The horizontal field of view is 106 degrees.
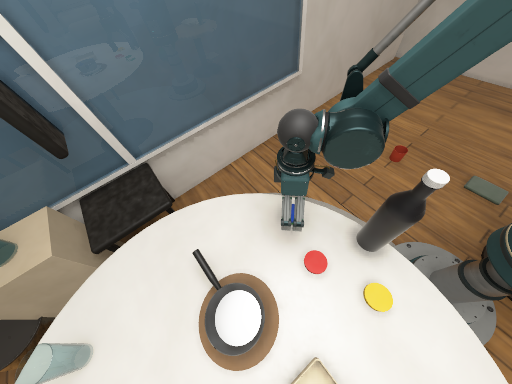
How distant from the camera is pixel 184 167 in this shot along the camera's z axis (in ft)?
5.238

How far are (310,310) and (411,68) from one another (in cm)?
57.6

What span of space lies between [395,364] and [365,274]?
0.201 m

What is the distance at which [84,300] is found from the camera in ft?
2.055

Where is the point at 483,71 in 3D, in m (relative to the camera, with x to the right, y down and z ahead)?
(2.479, -1.313, 2.097)

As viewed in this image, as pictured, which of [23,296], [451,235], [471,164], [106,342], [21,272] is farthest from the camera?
[471,164]

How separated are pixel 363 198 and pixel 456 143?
106.8cm

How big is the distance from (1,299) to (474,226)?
2.693 meters

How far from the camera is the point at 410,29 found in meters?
2.364

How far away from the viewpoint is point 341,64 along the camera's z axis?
2015 millimetres

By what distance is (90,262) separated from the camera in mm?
1081

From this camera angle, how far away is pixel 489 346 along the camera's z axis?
3.251ft

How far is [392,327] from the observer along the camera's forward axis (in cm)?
49.7

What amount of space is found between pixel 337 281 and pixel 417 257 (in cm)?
93.5

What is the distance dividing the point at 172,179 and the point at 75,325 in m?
1.140

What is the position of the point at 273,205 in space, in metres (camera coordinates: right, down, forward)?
(0.067, 0.052, 0.735)

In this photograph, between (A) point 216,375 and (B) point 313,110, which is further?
(B) point 313,110

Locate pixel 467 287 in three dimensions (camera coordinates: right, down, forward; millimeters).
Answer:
(914, 413, 831)

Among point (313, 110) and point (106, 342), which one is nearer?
point (106, 342)

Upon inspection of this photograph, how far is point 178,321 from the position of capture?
0.562 metres

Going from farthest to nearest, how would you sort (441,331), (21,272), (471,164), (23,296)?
(471,164), (23,296), (21,272), (441,331)

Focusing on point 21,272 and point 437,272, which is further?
point 437,272

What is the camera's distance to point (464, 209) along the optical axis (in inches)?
54.69
